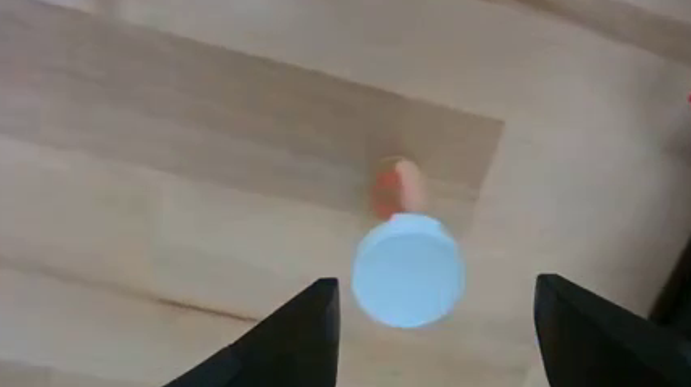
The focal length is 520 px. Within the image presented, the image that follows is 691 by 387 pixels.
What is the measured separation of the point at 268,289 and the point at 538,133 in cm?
11.4

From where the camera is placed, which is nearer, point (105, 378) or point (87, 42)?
point (87, 42)

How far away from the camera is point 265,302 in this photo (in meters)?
0.207

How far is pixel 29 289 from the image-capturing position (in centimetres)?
21.4

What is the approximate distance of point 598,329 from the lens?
0.262 ft

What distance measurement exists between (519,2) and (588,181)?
0.213ft

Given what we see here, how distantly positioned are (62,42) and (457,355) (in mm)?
178

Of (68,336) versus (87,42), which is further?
(68,336)

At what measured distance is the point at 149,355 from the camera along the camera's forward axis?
223 mm

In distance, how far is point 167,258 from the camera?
0.667 feet

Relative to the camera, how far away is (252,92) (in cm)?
17.5

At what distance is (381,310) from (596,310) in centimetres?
5.2

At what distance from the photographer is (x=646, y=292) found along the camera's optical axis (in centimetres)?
19.0

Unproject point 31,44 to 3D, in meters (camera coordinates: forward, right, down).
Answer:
(0.176, -0.097, -0.046)

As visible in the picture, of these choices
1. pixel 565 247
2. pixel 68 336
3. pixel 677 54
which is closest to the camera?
pixel 677 54

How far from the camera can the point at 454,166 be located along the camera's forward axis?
0.584 feet

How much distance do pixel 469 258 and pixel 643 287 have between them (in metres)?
0.069

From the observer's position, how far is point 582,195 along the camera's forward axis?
17.7 centimetres

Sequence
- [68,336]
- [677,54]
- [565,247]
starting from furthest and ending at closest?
[68,336]
[565,247]
[677,54]

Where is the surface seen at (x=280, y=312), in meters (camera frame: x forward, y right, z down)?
(0.091, -0.011, 0.020)

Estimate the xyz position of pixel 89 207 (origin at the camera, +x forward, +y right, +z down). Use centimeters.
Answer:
(19.7, -9.0, 0.5)

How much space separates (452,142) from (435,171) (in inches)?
0.46
